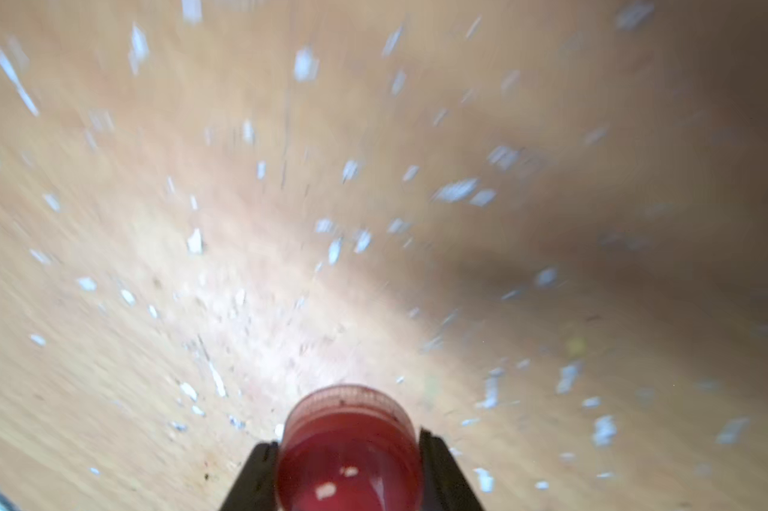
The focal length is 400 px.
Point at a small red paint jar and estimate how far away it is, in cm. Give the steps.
Pixel: (350, 474)
Opposite edges: (278, 465), (421, 465)
Size in the image = 421 - 278 = 143 px
True size ≈ 2.9 cm
Depth = focal length * true size / size in the image = 400 * 2.9 / 143 = 8.1 cm
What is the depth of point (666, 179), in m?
0.145
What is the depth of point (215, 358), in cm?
17.3
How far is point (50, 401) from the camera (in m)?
0.184
